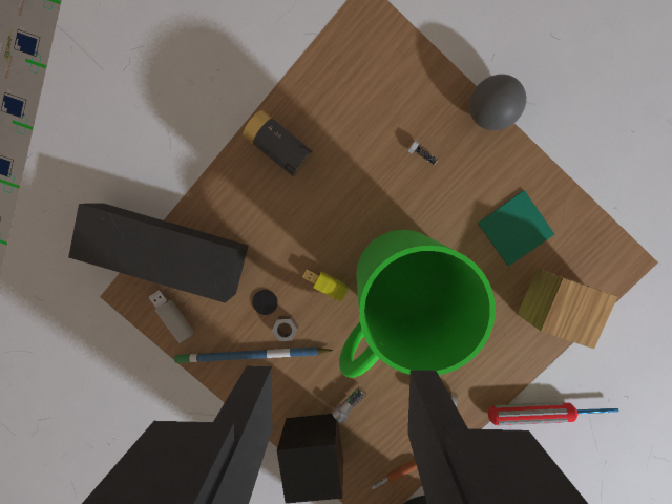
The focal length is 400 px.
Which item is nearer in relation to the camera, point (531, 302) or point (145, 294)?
point (531, 302)

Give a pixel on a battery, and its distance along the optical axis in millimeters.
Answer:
(276, 143), 305 millimeters

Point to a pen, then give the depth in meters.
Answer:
(250, 354), 0.349 meters

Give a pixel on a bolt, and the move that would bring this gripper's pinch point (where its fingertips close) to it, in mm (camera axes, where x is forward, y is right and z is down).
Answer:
[348, 405], offset (207, 9, 82)

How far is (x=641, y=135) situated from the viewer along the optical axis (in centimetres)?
32.0

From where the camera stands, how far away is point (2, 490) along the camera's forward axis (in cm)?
38.4

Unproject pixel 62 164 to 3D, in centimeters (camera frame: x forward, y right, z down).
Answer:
(34.0, -23.2, -7.4)

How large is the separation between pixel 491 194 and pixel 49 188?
374 mm

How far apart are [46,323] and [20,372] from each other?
5.5cm

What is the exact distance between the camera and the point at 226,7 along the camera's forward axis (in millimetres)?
318

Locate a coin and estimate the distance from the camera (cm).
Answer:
(265,301), 34.7 cm

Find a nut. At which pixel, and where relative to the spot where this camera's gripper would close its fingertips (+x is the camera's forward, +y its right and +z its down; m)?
[284, 335], offset (0.208, -0.047, 0.022)

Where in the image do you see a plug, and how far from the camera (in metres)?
(327,285), 0.333 metres

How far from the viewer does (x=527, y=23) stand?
312 mm

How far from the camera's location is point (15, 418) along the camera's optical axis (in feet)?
1.226

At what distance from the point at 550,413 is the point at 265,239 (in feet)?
0.926

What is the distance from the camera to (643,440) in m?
0.355

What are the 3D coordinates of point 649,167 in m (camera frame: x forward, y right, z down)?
(0.323, 0.253, -0.068)

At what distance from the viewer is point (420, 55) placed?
318 millimetres

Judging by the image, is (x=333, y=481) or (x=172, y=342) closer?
(x=333, y=481)

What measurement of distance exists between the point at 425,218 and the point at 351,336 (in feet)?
0.377

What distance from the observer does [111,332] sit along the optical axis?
35.9cm

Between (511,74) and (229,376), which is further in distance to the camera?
(229,376)
